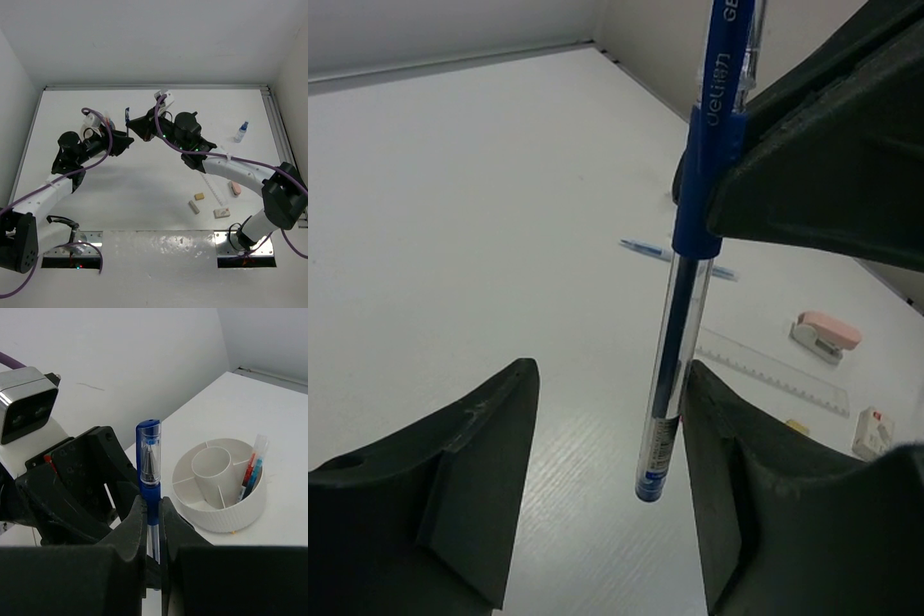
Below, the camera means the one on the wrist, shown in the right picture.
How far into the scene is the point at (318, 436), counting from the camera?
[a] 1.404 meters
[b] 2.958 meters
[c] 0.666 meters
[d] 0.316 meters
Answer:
[d] 0.316 meters
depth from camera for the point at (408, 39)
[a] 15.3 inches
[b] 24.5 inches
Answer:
[b] 24.5 inches
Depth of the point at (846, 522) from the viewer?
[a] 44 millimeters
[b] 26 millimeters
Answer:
[a] 44 millimeters
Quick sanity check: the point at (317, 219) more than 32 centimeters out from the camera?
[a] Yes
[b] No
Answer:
[a] Yes
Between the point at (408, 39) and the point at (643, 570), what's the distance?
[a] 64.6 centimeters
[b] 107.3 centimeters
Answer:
[a] 64.6 centimeters
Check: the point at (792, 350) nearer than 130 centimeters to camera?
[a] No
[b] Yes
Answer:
[b] Yes
